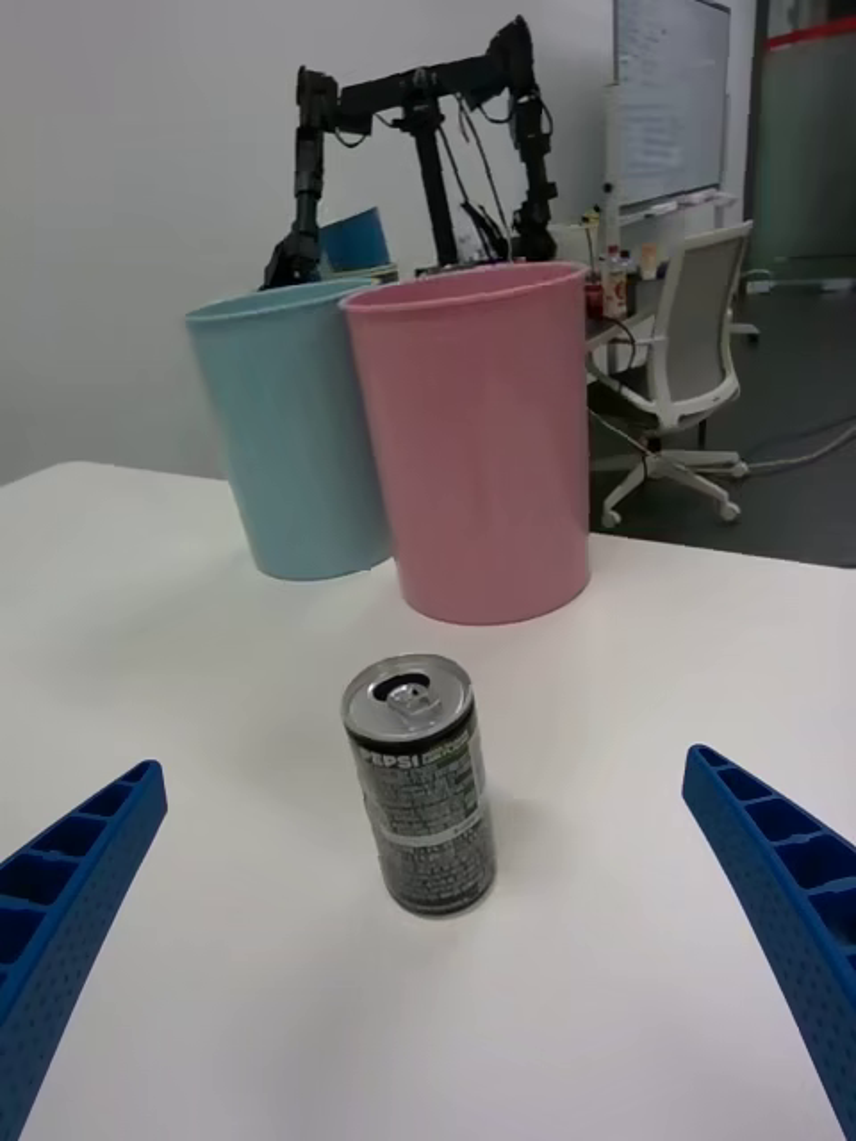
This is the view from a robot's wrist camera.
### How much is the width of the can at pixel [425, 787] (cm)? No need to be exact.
Approx. 5 cm

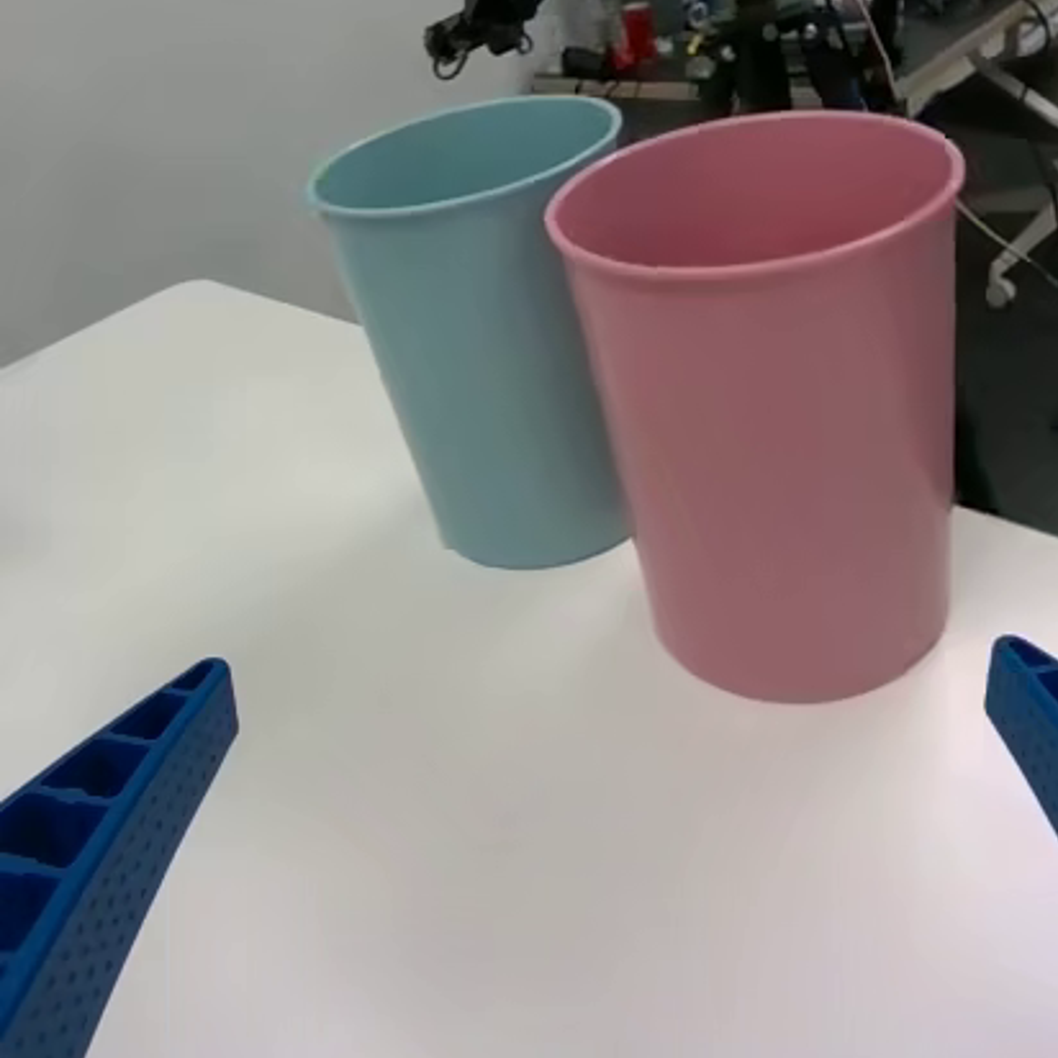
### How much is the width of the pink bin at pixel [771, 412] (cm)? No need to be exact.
Approx. 14 cm

